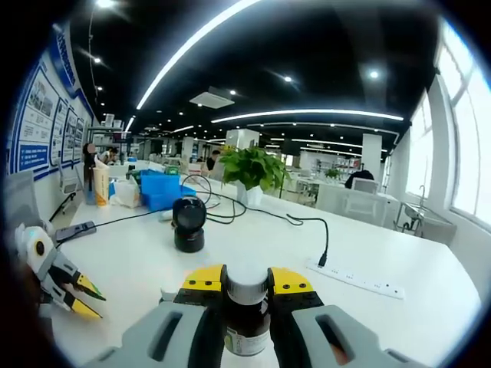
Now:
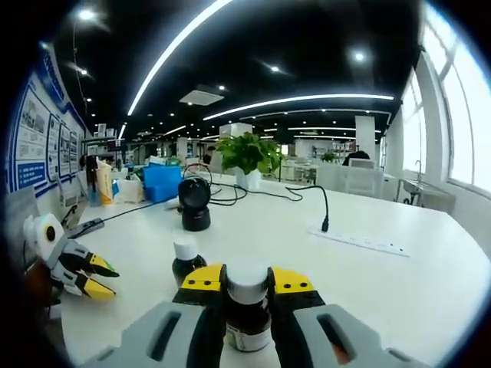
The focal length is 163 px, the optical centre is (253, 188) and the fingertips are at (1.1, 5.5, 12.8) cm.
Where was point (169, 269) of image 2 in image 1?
[158, 291]
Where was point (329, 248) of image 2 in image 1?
[325, 283]
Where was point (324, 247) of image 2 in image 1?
[320, 282]
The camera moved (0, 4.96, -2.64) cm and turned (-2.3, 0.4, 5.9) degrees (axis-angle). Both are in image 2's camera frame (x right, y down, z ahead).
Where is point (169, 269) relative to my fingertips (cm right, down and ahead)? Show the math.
In image 1: (158, 291)
Lens distortion: too large to triangulate
Depth ≈ 24.2 cm
Right of the camera ≈ -15.2 cm
Down from the camera ≈ 14.7 cm
From the fingertips = (right, down, depth) − fingertips = (-15.2, 14.7, 24.2) − (1.1, 5.5, 12.8) = (-16.3, 9.2, 11.4) cm
Between the fingers? no
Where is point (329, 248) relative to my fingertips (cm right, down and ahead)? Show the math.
In image 1: (325, 283)
Lens distortion: too large to triangulate
Depth ≈ 32.0 cm
Right of the camera ≈ 17.2 cm
Down from the camera ≈ 13.5 cm
From the fingertips = (right, down, depth) − fingertips = (17.2, 13.5, 32.0) − (1.1, 5.5, 12.8) = (16.1, 8.0, 19.2) cm
Between the fingers? no
